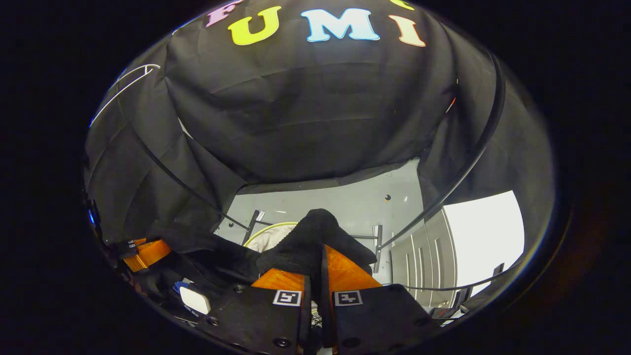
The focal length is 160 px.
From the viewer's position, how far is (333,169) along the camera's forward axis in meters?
1.126

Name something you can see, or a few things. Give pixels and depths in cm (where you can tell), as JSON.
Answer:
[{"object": "black garment", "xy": [315, 237]}, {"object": "laundry hamper", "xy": [266, 231], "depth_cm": 57.8}]

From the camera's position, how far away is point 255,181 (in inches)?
45.36

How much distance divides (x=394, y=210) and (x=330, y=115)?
2.605 ft

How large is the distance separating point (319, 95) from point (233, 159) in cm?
71.1

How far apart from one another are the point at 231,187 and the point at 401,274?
1273 millimetres

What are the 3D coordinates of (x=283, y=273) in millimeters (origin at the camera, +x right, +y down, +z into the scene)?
(-25, 75, 91)

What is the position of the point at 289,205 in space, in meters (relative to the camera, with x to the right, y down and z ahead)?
(-0.211, 0.206, 1.128)

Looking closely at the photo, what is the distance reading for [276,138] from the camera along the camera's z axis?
2.828ft

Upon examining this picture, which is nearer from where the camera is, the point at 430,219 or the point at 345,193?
the point at 430,219

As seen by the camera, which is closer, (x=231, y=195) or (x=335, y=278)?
(x=335, y=278)

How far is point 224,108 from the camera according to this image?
0.644 meters

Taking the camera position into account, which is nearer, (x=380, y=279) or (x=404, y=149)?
(x=380, y=279)

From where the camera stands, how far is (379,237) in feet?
2.738

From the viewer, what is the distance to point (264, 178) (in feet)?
3.733

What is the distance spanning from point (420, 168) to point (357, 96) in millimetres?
826

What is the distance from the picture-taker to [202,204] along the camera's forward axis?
97.7cm

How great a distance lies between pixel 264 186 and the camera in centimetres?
123.5
